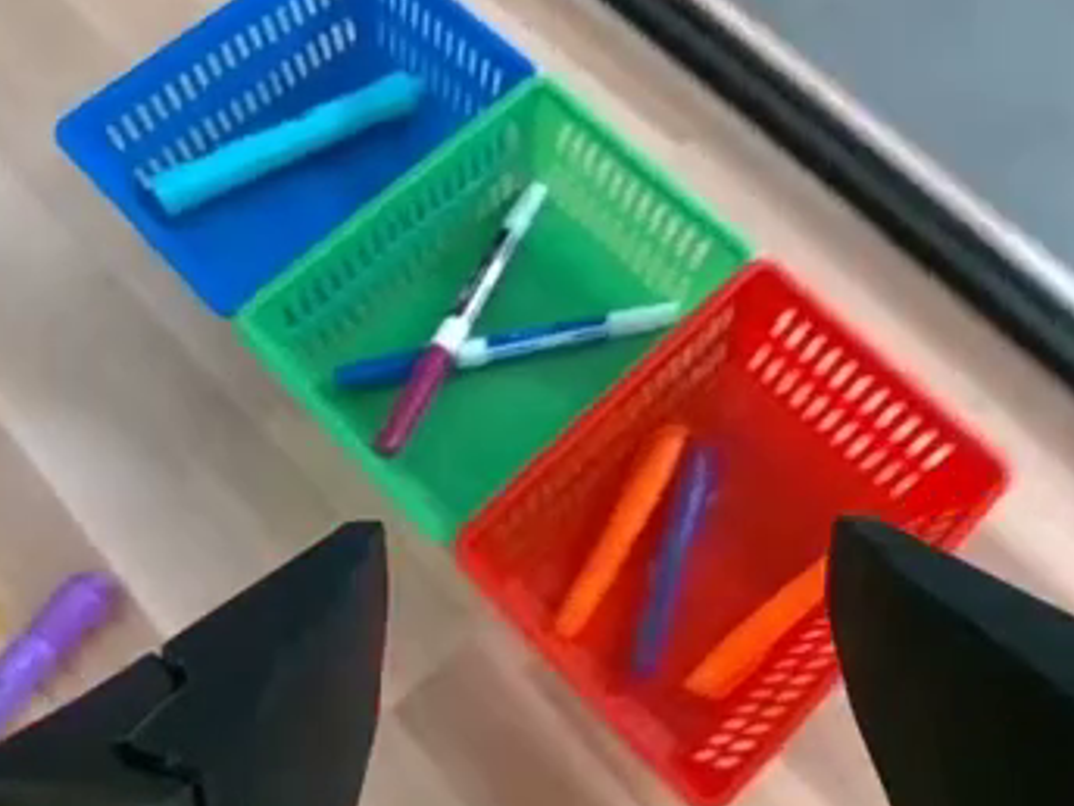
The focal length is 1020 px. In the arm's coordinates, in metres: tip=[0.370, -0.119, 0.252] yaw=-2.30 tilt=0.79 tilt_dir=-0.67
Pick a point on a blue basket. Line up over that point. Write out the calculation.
Blue basket: at (298, 110)
Where the gripper would land: (599, 760)
Offset right in the image ≈ -0.125 m
Offset up in the image ≈ 0.266 m
Image right, in the arm's axes = (cos(yaw), sin(yaw)) = (cos(-2.30), sin(-2.30)) = (-0.666, -0.746)
Image up, in the arm's axes = (-sin(yaw), cos(yaw)) = (0.746, -0.666)
Move = offset right × image right + offset up × image up = -0.125 × (-0.666, -0.746) + 0.266 × (0.746, -0.666) = (0.282, -0.084) m
Target = tip + move = (0.370, -0.119) + (0.282, -0.084) = (0.652, -0.203) m
Distance to move = √(0.282² + (-0.084)²) = 0.294 m
Lined up to begin with (within 0.02 m)? 0.294 ≥ 0.02, so no
